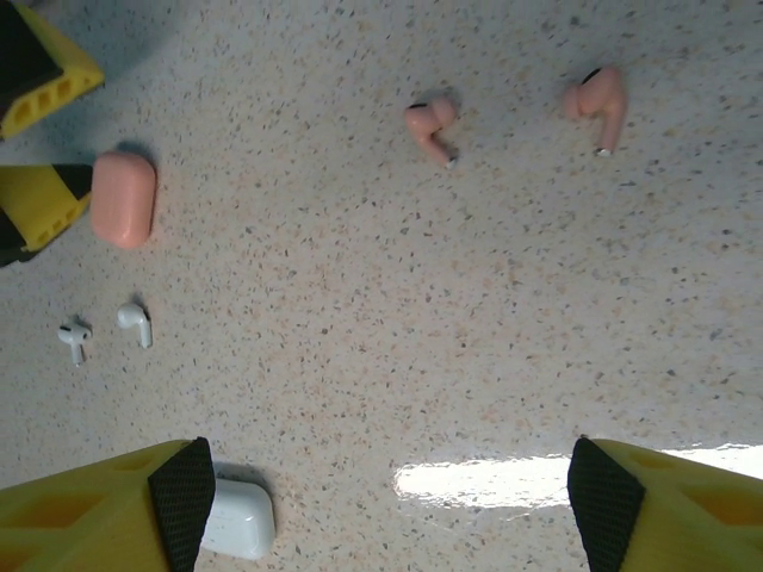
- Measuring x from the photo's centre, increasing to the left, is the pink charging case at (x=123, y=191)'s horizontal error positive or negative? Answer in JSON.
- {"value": "positive"}
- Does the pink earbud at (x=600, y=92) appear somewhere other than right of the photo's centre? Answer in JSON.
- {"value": "no"}
